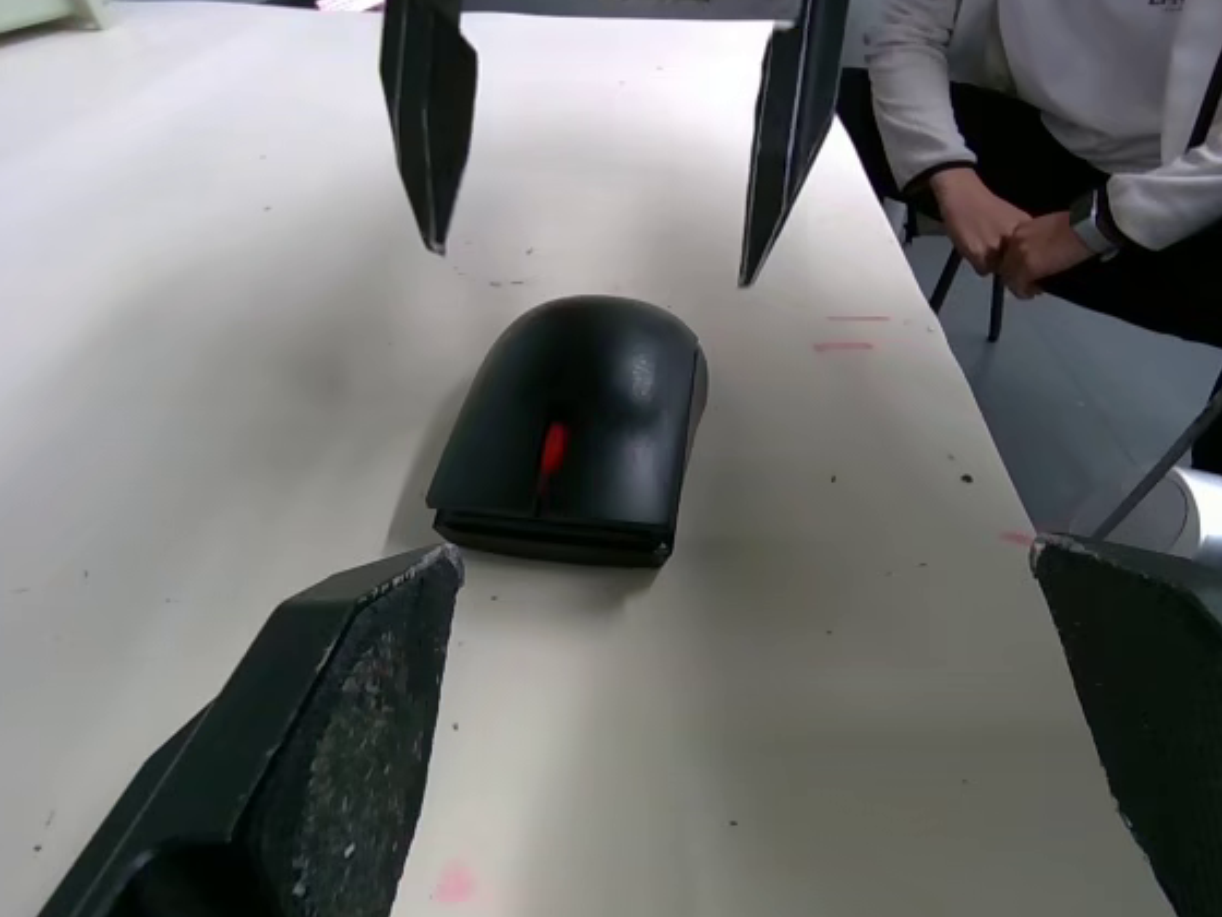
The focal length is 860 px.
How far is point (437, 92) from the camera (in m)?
0.184
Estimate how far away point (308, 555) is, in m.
0.206
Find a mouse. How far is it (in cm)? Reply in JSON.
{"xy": [564, 461], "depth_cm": 20.3}
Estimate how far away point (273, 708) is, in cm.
6.3
